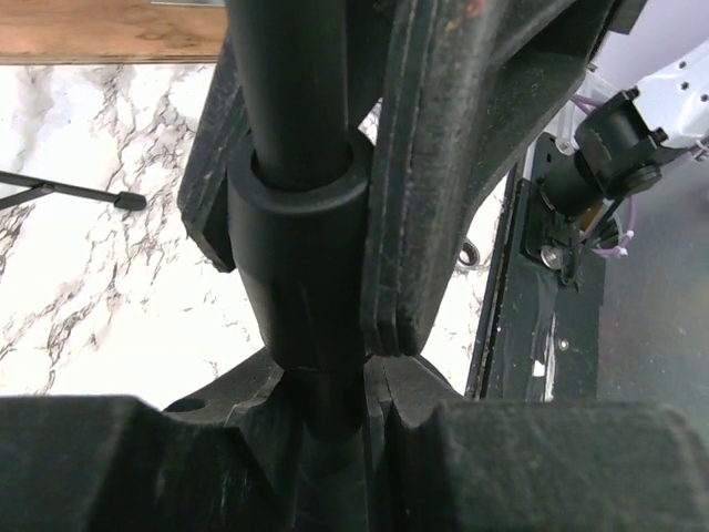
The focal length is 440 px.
[request] Of the two, pixel (x=1, y=297) and pixel (x=548, y=253), which one is farther back?
[reply] That's pixel (x=548, y=253).
[request] I need to know which of pixel (x=469, y=432) and pixel (x=41, y=360) is farther from the camera.
[reply] Pixel (x=41, y=360) is the farther one.
[request] Who is nearer to the camera, pixel (x=656, y=48) or pixel (x=575, y=253)?
[reply] Pixel (x=575, y=253) is closer.
[request] Pixel (x=495, y=157) — depth?
[reply] 7.8 cm, roughly.
[request] Could you tell me how far apart pixel (x=548, y=253) and pixel (x=41, y=360) really are?
[reply] Roughly 47.2 cm in a straight line.
